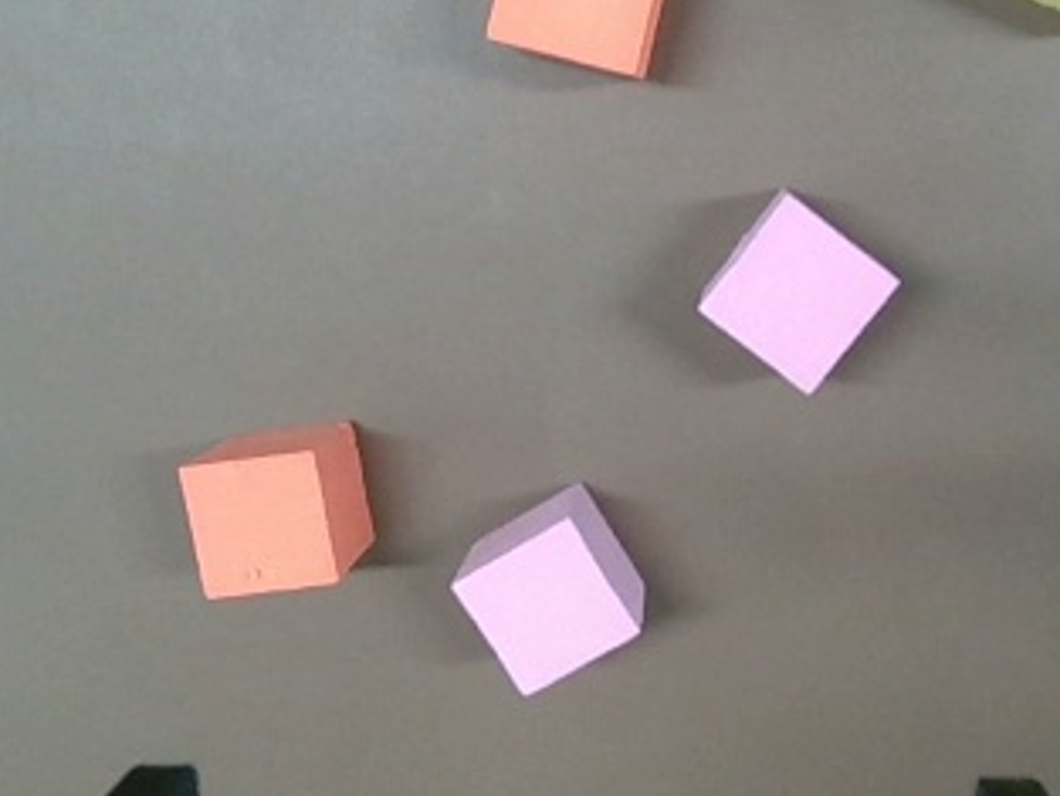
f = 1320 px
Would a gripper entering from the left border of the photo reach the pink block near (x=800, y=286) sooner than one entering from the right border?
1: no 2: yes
1: no
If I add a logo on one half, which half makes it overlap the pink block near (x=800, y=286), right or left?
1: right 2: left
1: right
